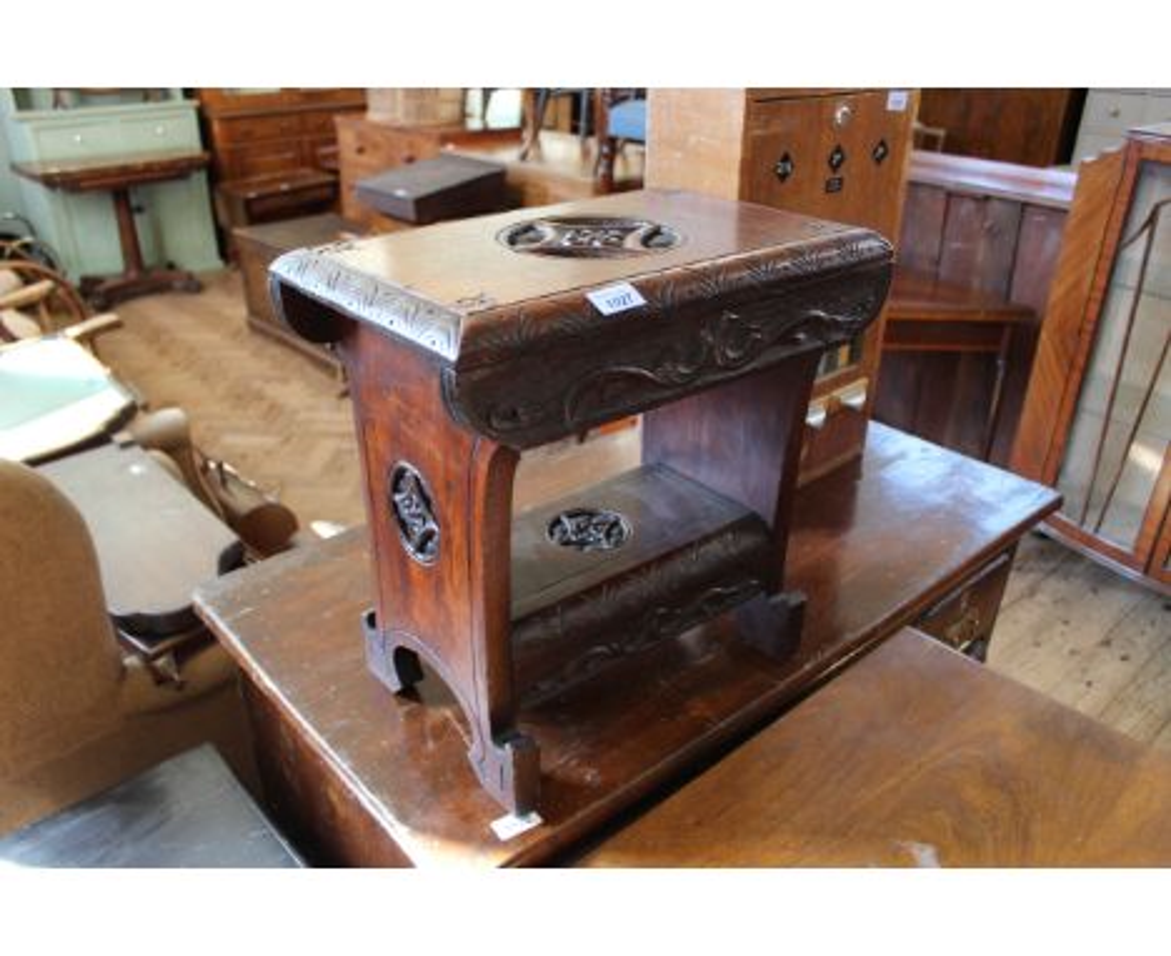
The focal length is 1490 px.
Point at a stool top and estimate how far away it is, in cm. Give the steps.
Pixel: (591, 301)
Edge pixels: (281, 316), (887, 286)
Apparent size = sqrt((887 - 281)^2 + (316 - 286)^2) = 607 px
True size ≈ 45.5 cm
Distance = focal length * true size / apparent size = 1490 * 45.5 / 607 = 111.7 cm
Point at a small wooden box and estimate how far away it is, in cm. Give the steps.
Pixel: (436, 188)
Edge pixels: (356, 193), (504, 183)
Apparent size = sqrt((504 - 356)^2 + (193 - 183)^2) = 148 px
True size ≈ 32.3 cm
Distance = focal length * true size / apparent size = 1490 * 32.3 / 148 = 325.2 cm
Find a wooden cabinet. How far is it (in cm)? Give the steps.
Pixel: (811, 181)
Edge pixels: (761, 91), (861, 446)
Apparent size = sqrt((861 - 761)^2 + (446 - 91)^2) = 369 px
True size ≈ 37.1 cm
Distance = focal length * true size / apparent size = 1490 * 37.1 / 369 = 149.8 cm
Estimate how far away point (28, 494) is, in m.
1.371
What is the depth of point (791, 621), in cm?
132.4
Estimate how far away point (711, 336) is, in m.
1.124
